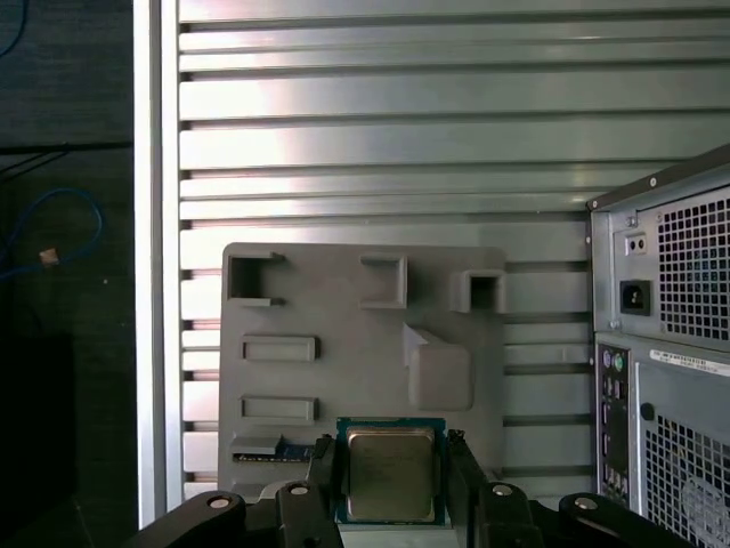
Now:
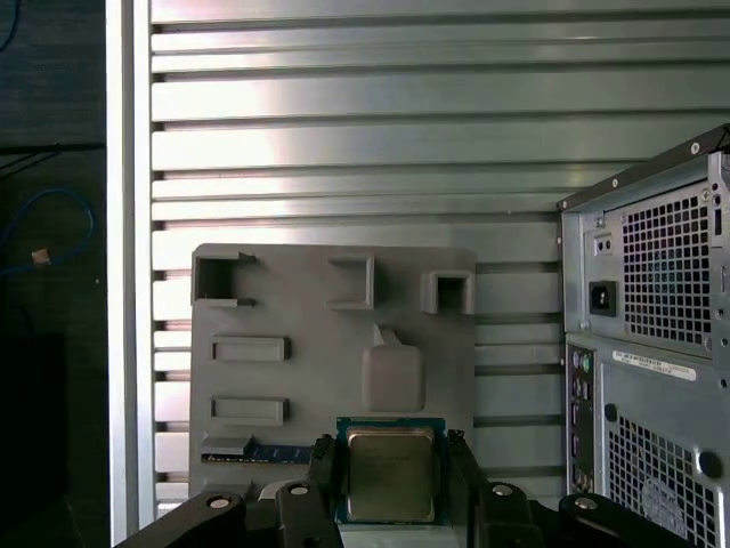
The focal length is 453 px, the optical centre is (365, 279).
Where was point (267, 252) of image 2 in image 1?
[297, 252]
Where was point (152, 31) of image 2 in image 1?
[180, 30]
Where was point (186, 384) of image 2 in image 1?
[214, 383]
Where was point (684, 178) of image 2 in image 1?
[726, 178]
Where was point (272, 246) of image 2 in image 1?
[303, 245]
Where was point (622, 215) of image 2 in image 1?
[657, 214]
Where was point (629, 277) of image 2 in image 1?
[665, 277]
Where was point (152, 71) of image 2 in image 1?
[180, 70]
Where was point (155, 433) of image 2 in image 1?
[183, 432]
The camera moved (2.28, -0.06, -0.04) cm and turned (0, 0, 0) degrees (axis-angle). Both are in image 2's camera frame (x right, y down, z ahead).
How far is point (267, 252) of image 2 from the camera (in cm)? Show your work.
In image 1: (297, 252)
Lens distortion: small
Without the rotation = (297, 252) rotated by (0, 0, 0) degrees = (297, 252)
Parallax in x = 297 - 267 = 30 px
Pixels from centre = 297 - 365 = -68 px
Depth = (focal length × move right - pixels from centre × move ahead) / parallax = (453 × 2.28 - (-68) × (-0.04)) / 30 = (1032.84 - 2.72) / 30 = 1030.12 / 30 = 34.3 cm
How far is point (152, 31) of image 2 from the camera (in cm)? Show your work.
In image 1: (180, 30)
Lens distortion: small
Without the rotation = (180, 30) rotated by (0, 0, 0) degrees = (180, 30)
Parallax in x = 180 - 152 = 28 px
Pixels from centre = 180 - 365 = -185 px
Depth = (focal length × move right - pixels from centre × move ahead) / parallax = (453 × 2.28 - (-185) × (-0.04)) / 28 = (1032.84 - 7.4) / 28 = 1025.44 / 28 = 36.6 cm
